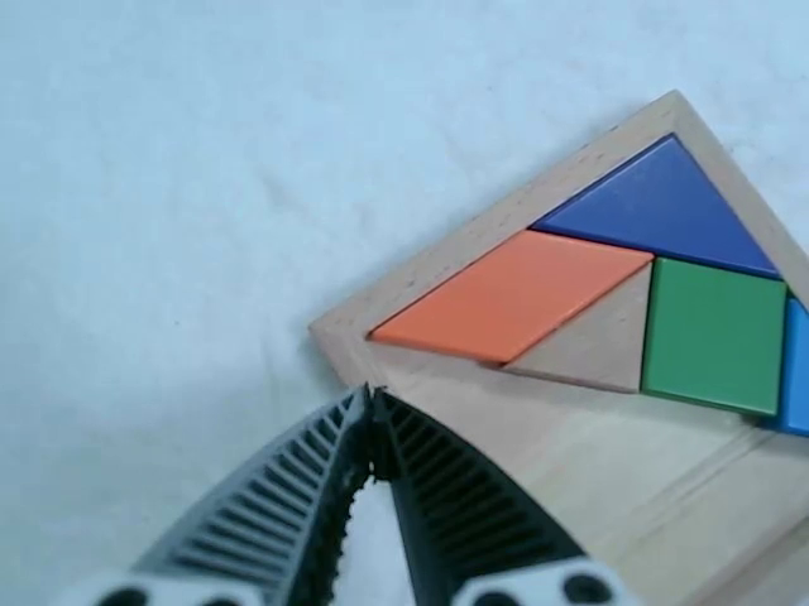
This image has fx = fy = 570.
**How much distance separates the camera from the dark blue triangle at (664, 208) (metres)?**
Close to 0.15 metres.

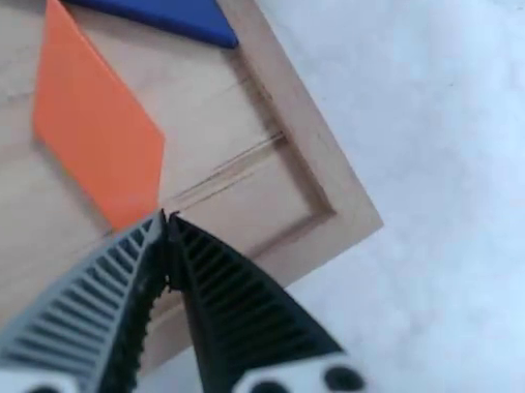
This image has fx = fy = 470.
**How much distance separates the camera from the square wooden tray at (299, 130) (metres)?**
Close to 0.13 metres.

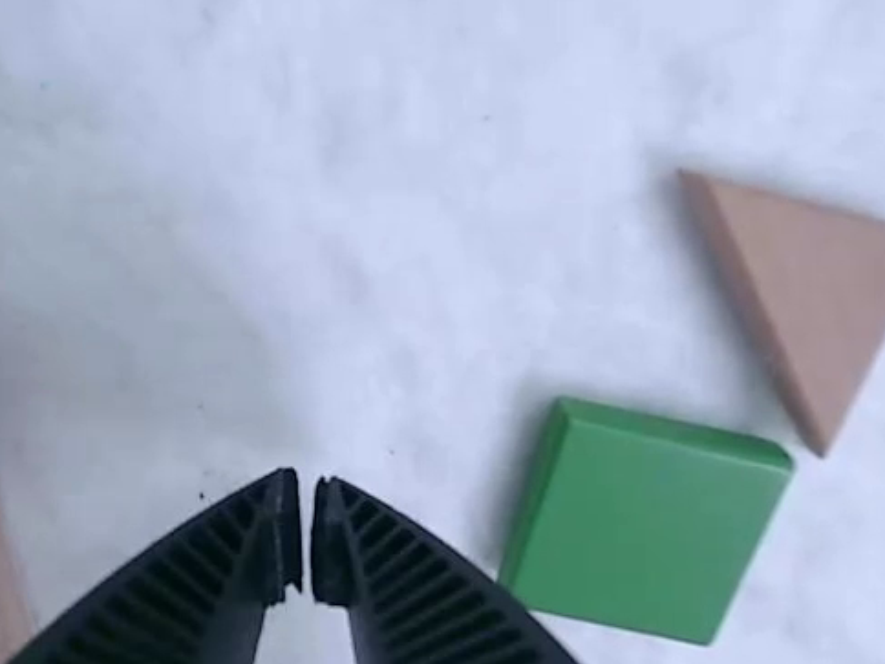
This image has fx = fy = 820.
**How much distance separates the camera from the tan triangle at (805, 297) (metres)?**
Close to 0.12 metres.

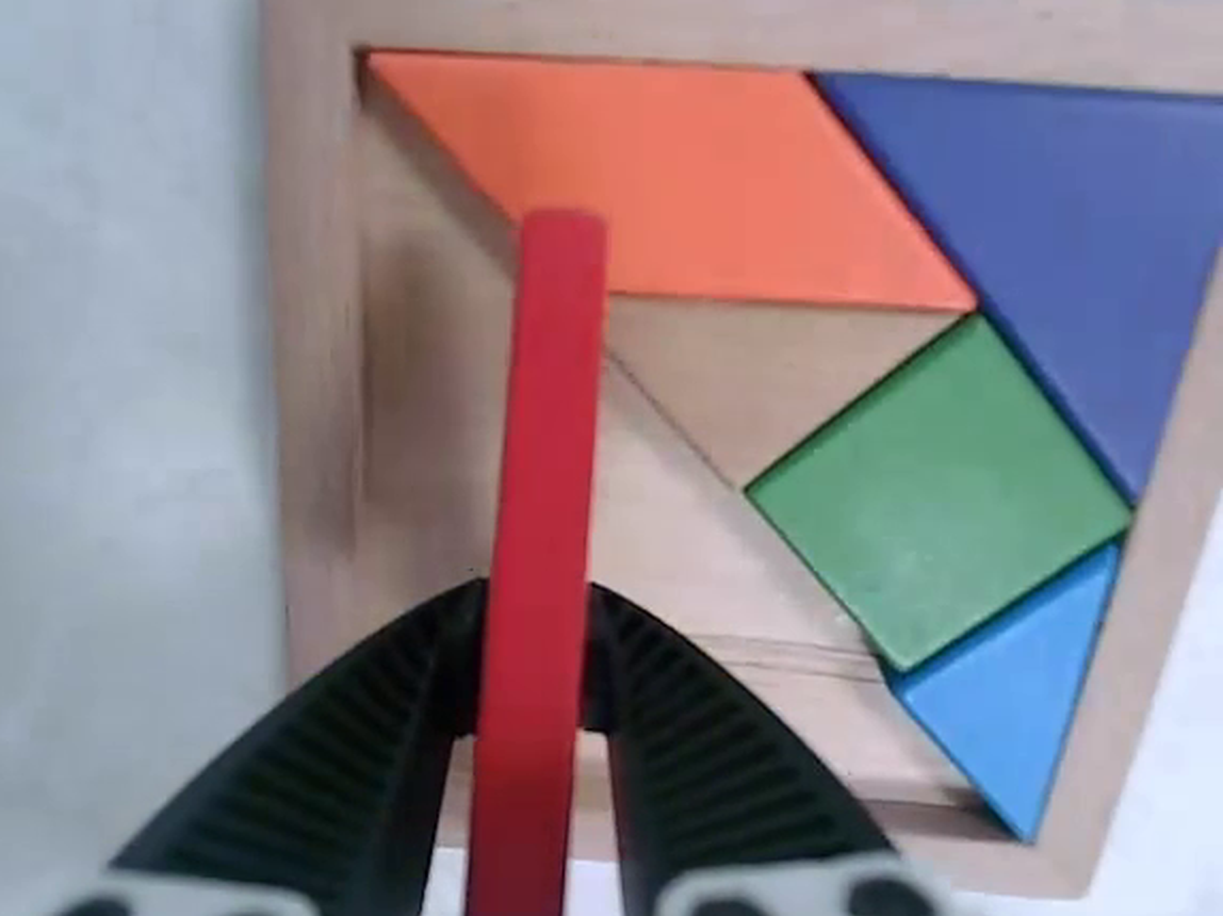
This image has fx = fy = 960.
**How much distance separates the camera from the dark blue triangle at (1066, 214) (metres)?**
Close to 0.11 metres.

